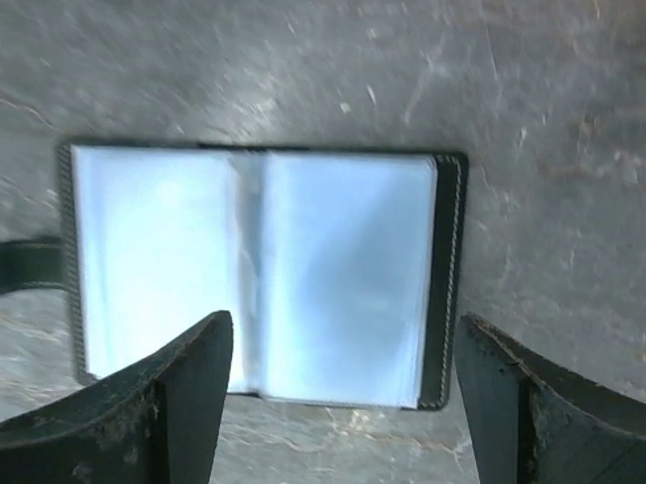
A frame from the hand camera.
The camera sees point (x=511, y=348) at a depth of 11.1 cm.
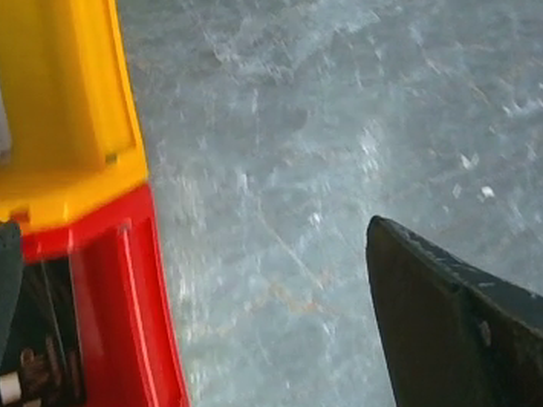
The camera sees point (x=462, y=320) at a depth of 10.1 cm.
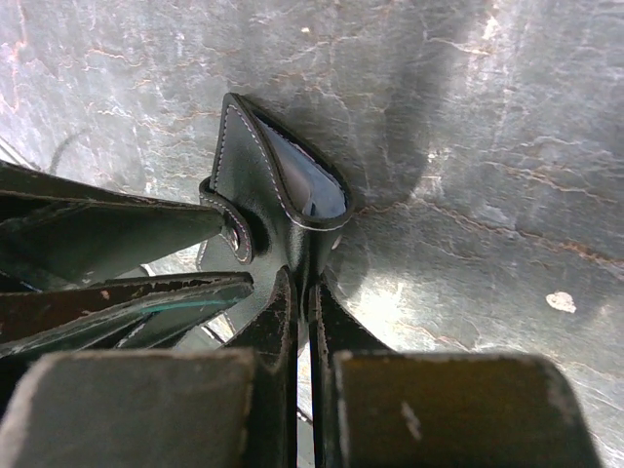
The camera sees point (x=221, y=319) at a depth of 24.7 cm.
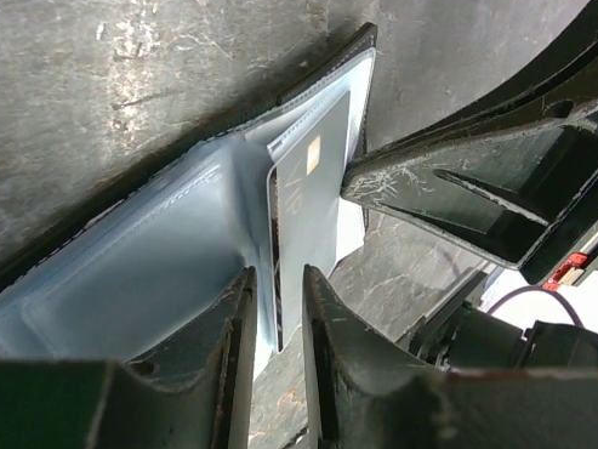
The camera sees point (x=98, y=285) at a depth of 11.0 cm.
